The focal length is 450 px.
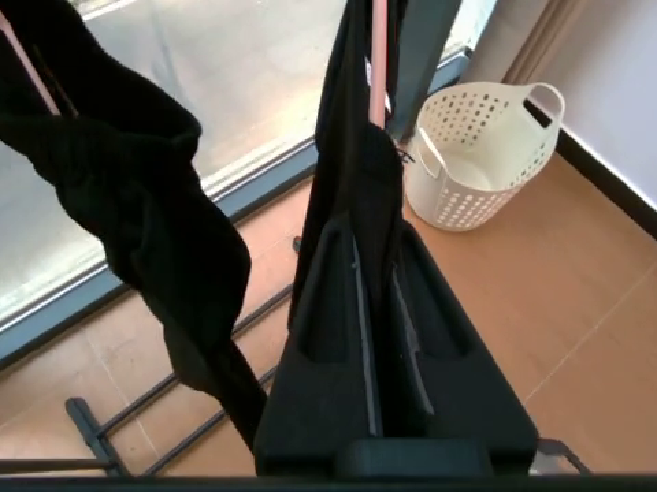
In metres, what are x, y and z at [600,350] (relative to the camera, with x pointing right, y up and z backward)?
(0.908, -0.350, -1.464)

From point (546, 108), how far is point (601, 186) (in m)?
0.521

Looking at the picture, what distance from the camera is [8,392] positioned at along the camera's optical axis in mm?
1266

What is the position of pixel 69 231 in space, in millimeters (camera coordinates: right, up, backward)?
(-718, 40, -1236)

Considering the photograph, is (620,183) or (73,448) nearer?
(73,448)

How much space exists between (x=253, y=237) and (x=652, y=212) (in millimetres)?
1473

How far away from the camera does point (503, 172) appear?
1650 millimetres

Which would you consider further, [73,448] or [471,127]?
[471,127]

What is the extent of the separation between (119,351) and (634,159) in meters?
1.886

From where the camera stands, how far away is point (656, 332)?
1.496m

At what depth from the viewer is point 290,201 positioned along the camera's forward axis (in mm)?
1616

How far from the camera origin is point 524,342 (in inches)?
57.67

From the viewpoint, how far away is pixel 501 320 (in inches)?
58.90

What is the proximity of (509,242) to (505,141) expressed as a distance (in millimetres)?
373

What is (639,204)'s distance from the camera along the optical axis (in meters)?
1.658

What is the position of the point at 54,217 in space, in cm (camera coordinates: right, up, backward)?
(-71.7, 7.4, -116.6)

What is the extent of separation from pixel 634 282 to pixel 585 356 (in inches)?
14.67

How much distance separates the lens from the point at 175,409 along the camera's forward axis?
1260 mm

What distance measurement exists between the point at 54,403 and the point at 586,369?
1.628 meters

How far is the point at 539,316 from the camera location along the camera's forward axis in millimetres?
1513
